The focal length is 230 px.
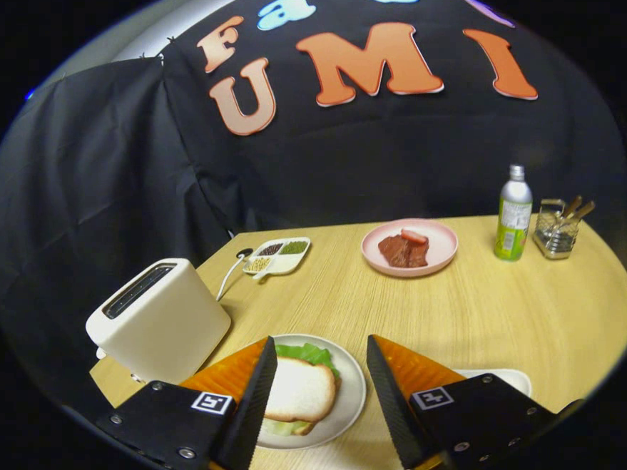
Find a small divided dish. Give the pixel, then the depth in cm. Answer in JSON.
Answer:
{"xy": [277, 256], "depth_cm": 58.1}

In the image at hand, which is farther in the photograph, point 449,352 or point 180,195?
point 180,195

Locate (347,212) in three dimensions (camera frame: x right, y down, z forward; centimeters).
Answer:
(11.3, -8.9, 78.5)

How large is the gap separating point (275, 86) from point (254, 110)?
13.3 centimetres

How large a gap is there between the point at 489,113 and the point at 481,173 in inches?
8.27

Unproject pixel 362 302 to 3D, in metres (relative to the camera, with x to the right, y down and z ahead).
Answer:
(0.084, 0.131, 0.378)

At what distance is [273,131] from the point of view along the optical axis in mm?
739

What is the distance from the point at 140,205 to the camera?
82.4 cm

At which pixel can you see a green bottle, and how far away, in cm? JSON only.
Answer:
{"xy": [513, 215], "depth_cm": 28.4}

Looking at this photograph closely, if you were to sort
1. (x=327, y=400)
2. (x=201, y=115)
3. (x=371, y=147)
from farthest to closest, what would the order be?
(x=201, y=115) → (x=371, y=147) → (x=327, y=400)

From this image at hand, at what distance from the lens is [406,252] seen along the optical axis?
0.417 m

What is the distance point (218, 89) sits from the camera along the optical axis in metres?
0.714

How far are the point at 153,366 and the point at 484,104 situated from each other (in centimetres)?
92.6

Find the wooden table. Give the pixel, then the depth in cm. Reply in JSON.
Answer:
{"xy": [498, 314], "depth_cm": 24.8}

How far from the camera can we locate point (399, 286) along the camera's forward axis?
0.388 metres

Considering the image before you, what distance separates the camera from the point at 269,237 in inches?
29.76

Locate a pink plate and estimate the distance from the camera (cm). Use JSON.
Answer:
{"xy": [441, 250], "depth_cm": 43.1}

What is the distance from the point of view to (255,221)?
3.444 ft

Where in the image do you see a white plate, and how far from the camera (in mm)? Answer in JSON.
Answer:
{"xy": [352, 396], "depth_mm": 199}

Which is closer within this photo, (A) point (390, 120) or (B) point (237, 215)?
(A) point (390, 120)

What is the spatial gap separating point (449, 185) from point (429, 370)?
63.2cm

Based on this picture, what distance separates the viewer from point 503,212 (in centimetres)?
30.9

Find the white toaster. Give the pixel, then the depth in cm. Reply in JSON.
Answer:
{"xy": [160, 322], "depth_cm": 24.5}
